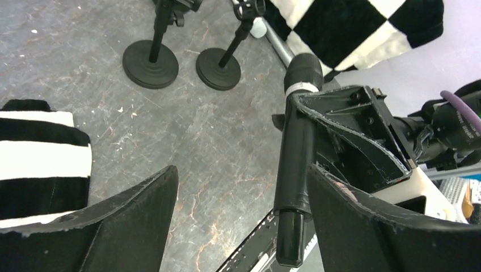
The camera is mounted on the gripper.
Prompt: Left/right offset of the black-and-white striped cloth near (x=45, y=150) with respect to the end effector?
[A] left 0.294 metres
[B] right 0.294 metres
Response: [A]

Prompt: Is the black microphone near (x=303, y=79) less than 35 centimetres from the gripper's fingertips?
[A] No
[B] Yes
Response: [B]

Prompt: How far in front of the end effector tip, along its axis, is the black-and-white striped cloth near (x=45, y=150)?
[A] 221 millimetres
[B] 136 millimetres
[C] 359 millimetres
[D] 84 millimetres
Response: [B]

